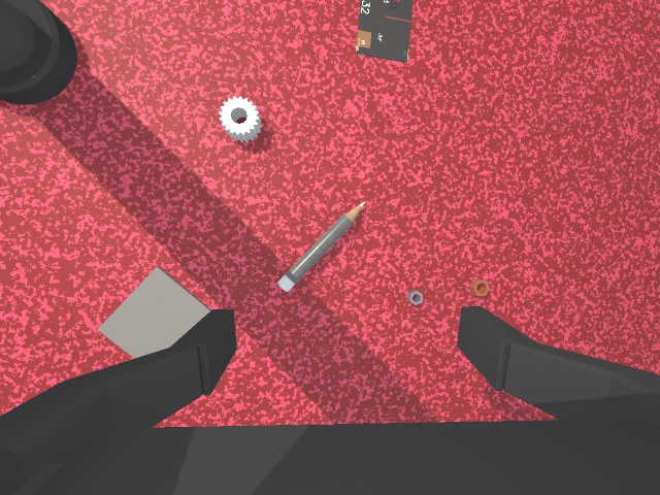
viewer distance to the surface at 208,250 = 24.1 centimeters
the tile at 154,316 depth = 23.3 centimeters
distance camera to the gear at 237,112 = 23.4 centimeters
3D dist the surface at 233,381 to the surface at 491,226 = 30.7 centimeters
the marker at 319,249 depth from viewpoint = 23.9 centimeters
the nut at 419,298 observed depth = 26.0 centimeters
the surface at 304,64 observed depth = 24.9 centimeters
